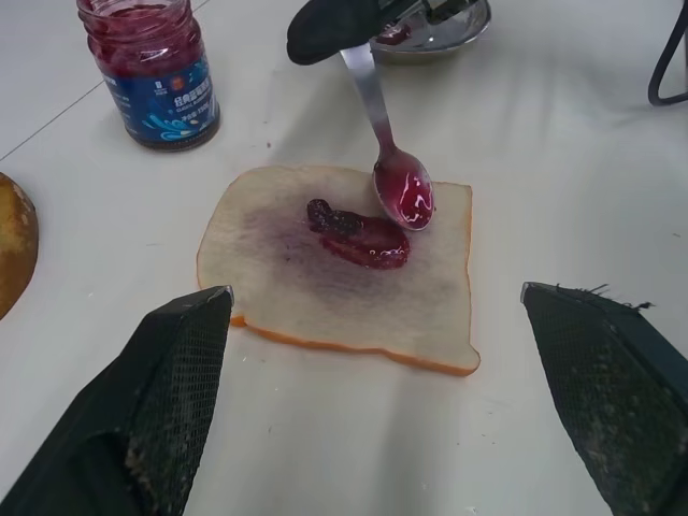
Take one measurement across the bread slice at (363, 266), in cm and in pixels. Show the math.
Physical size ≈ 13.3 cm
Endpoints: (199, 243), (469, 281)
Size in pixels = √((469 − 199)² + (281 − 243)²) = 273 px
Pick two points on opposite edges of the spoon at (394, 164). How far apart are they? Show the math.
Physical size ≈ 8.6 cm
Endpoints: (348, 49), (420, 229)
Size in pixels = √((420 − 348)² + (229 − 49)²) = 194 px
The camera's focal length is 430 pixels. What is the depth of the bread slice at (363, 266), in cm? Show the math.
Distance from the camera = focal length × physical size ÷ size in pixels = 430 × 13.3 ÷ 273 = 20.9 cm
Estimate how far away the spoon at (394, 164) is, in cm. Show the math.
Distance from the camera = focal length × physical size ÷ size in pixels = 430 × 8.6 ÷ 194 = 19.1 cm
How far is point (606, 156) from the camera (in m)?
0.267
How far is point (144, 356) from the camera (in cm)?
6.7
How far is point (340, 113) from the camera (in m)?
0.287
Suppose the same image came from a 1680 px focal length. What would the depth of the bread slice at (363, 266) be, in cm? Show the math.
Distance from the camera = focal length × physical size ÷ size in pixels = 1680 × 13.3 ÷ 273 = 81.8 cm
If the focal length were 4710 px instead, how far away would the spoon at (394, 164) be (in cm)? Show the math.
Distance from the camera = focal length × physical size ÷ size in pixels = 4710 × 8.6 ÷ 194 = 208.8 cm
